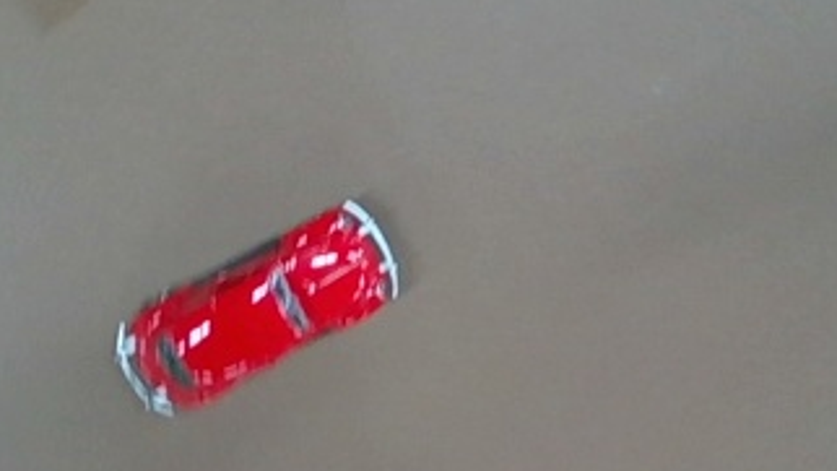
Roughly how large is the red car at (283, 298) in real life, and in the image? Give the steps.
Actual size ≈ 12.1 cm
Edge pixels: (126, 377), (389, 245)
Size in the image = √((389 - 126)² + (377 - 245)²) = 294 px
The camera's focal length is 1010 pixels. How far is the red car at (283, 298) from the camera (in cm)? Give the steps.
Depth = focal length · actual size / size in the image = 1010 · 12.1 / 294 = 41.6 cm
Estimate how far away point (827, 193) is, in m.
0.423
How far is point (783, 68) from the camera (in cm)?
40.9
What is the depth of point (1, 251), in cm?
40.5
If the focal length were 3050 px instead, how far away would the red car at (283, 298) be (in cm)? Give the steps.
Depth = focal length · actual size / size in the image = 3050 · 12.1 / 294 = 125.5 cm
